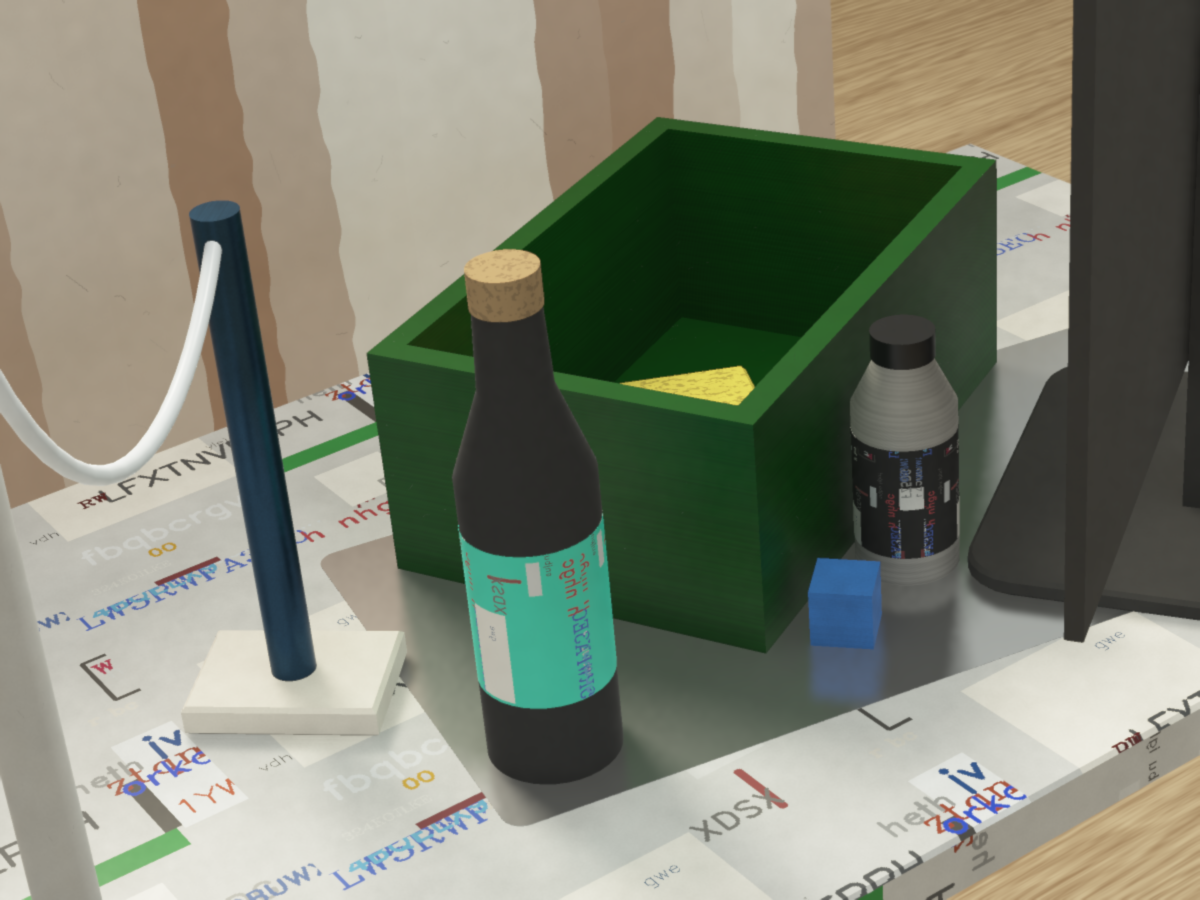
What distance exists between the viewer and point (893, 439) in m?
1.119

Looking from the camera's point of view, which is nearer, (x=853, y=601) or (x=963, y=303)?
(x=853, y=601)

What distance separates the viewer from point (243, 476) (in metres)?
1.052

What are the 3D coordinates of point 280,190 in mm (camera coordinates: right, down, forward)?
(-195, -158, 1495)

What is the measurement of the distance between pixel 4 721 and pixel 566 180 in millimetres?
895

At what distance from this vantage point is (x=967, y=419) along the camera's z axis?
1289 millimetres

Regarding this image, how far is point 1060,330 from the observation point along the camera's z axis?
136.8 cm

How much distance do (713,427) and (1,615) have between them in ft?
1.286

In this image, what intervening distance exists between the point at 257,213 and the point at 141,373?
0.120 metres

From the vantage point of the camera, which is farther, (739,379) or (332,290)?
(332,290)

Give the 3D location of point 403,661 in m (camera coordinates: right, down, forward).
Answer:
(-0.091, 0.098, 1.132)

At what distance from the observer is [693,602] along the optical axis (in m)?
1.124

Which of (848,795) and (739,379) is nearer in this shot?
(848,795)

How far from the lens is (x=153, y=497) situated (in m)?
1.289

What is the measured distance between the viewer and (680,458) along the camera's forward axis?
1.087 metres

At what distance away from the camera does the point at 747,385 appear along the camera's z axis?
123.3 centimetres

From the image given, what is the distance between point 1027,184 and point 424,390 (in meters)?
0.550
